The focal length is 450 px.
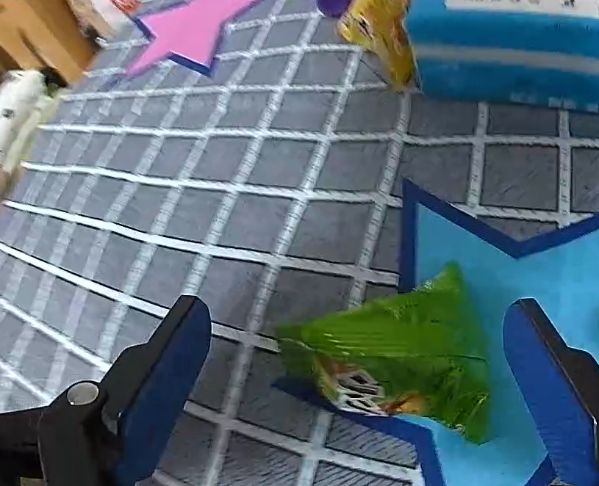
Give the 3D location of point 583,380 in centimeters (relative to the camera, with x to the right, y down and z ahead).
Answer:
(5.3, 2.8, 7.1)

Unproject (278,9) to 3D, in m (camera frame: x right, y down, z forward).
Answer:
(-0.020, -0.184, 0.327)

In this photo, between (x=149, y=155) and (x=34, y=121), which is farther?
(x=34, y=121)

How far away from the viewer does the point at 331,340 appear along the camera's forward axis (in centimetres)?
11.9

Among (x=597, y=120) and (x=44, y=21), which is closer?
(x=597, y=120)

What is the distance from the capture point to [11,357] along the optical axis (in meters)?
0.258

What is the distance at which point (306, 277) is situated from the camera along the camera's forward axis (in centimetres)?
20.2

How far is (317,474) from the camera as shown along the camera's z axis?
162mm

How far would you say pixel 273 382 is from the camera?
18.6 cm

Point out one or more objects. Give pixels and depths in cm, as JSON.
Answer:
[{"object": "green foil snack packet", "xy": [392, 363], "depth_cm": 12.1}]

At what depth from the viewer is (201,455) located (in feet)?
0.599

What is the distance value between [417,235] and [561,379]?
4.85 inches

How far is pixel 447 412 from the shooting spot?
0.440 ft

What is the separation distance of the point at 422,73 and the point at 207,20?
0.775 ft

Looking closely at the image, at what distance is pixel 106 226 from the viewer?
0.274 m

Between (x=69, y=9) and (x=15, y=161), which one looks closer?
(x=69, y=9)

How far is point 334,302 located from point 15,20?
3.310 feet
